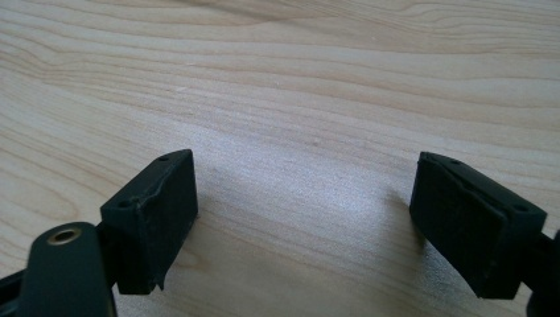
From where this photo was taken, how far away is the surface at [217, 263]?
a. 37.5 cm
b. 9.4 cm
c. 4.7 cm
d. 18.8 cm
b. 9.4 cm
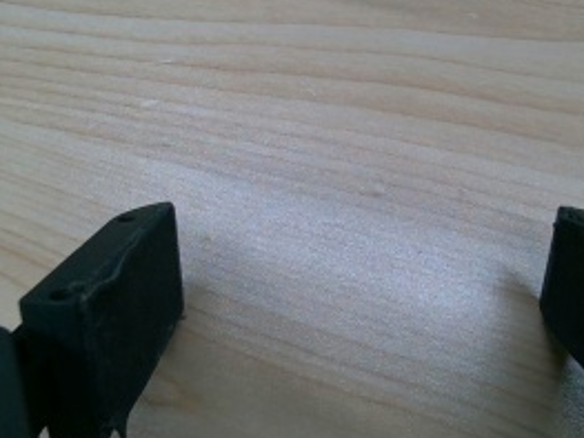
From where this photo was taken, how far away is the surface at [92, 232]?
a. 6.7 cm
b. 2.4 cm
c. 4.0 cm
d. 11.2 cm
d. 11.2 cm
